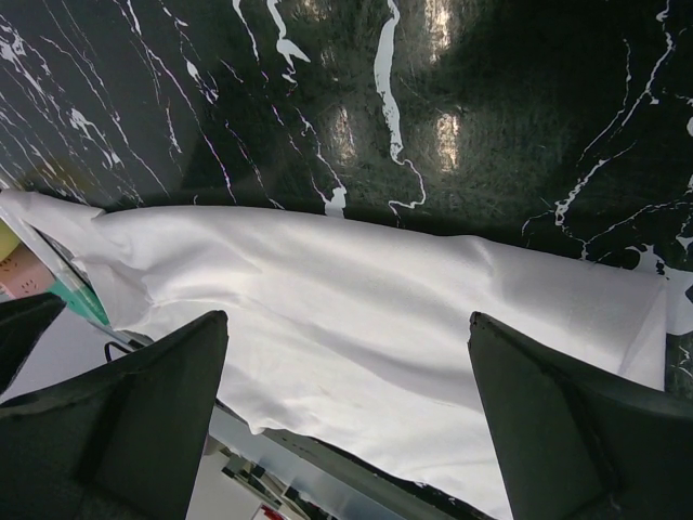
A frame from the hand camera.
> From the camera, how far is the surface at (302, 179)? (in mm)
It's 189 millimeters away.
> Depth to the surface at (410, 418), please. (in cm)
The surface at (410, 418) sits about 30.2 centimeters away.
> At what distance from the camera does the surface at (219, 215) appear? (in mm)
Close to 241 millimeters.
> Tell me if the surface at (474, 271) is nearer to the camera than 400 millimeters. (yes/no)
Yes.
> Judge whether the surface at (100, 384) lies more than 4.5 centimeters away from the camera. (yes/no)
Yes.
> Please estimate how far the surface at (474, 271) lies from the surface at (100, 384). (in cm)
That's roughly 12.7 centimeters.
